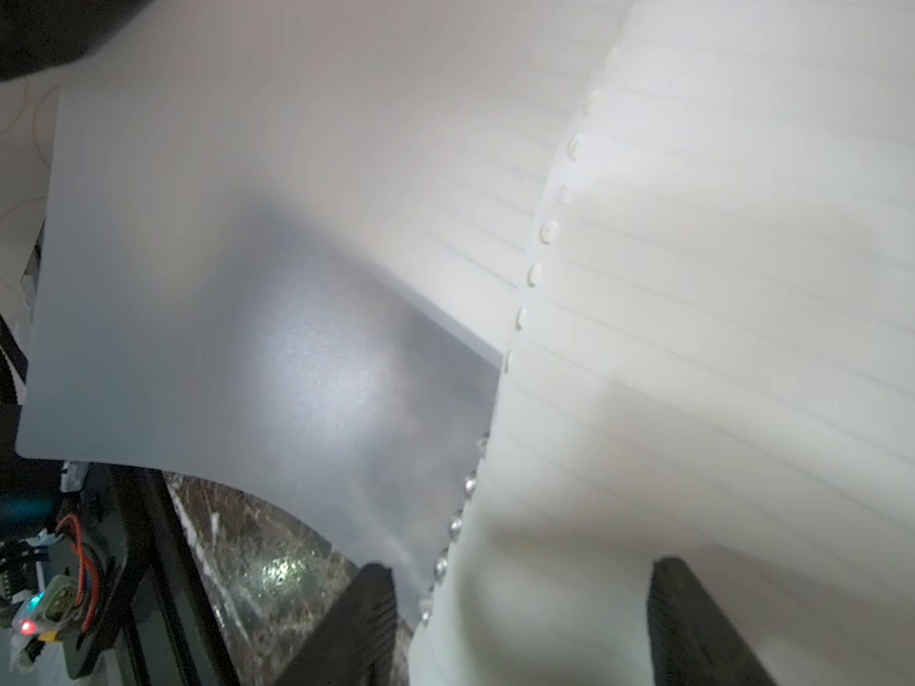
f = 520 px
Query: Operator here: in the gripper camera, should I jog up or down to aim at the lined page seen at <889, 360>?
A. up B. down
Result: A
Query: How far does the lined page seen at <889, 360> lie from the point of view of this shot?
A. 0.04 m B. 0.08 m
Result: B
Query: Could you work out how far sideways the hand must move to line up with the lined page seen at <889, 360>?
A. 0.06 m left B. 0.06 m right
Result: B
